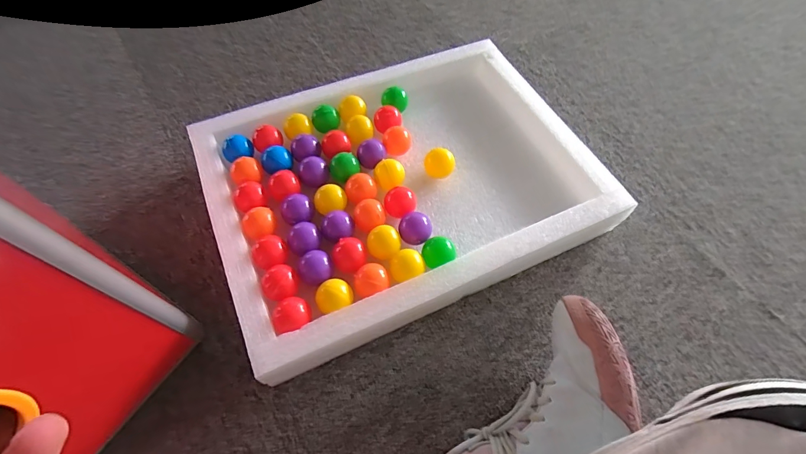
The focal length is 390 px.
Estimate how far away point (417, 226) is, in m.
0.421
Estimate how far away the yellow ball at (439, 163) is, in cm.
47.9
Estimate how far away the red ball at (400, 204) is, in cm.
45.2
